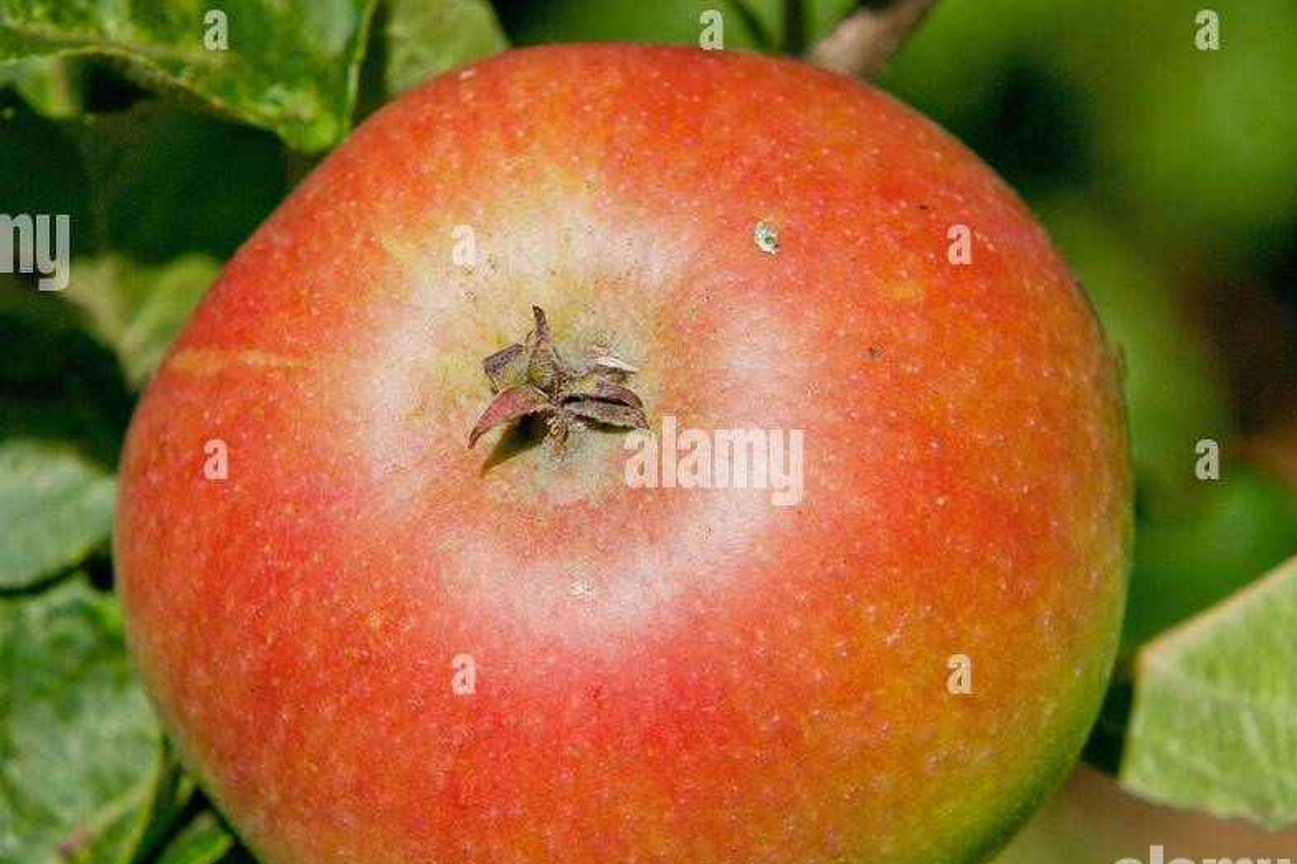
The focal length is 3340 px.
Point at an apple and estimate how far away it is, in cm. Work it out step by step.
Pixel: (633, 527)
Edge pixels: (192, 762), (1081, 293)
Size in the image = √((1081 − 192)² + (762 − 293)²) = 1005 px
Real size ≈ 7.3 cm
Depth = focal length × real size ÷ size in the image = 3340 × 7.3 ÷ 1005 = 24.3 cm
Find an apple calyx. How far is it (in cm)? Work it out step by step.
Pixel: (557, 387)
Edge pixels: (488, 379), (636, 395)
Size in the image = √((636 − 488)² + (395 − 379)²) = 149 px
Real size ≈ 1.1 cm
Depth = focal length × real size ÷ size in the image = 3340 × 1.1 ÷ 149 = 24.7 cm
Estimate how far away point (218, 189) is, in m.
0.280
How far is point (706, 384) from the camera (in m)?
0.242
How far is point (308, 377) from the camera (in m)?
0.247
